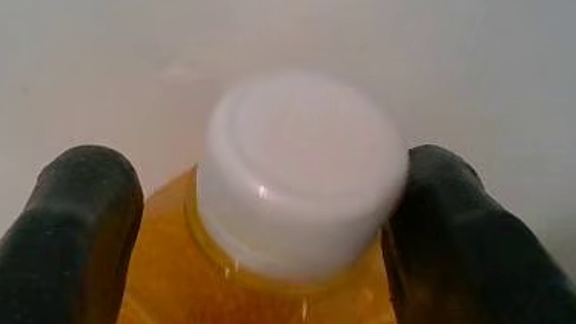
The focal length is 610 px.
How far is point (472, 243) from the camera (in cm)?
7.3
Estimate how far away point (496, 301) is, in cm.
6.6
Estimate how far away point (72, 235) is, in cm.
7.1
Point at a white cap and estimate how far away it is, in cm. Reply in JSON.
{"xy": [304, 165], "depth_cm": 8.3}
